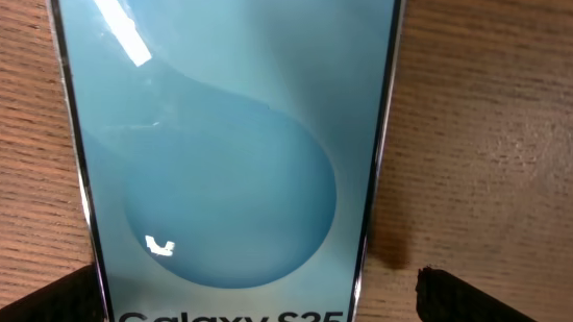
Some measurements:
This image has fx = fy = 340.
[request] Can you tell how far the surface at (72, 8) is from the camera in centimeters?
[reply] 6.3 centimeters.
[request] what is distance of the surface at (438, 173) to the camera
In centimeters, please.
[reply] 9.5 centimeters.
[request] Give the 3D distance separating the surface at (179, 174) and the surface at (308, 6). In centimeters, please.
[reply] 4.5 centimeters.
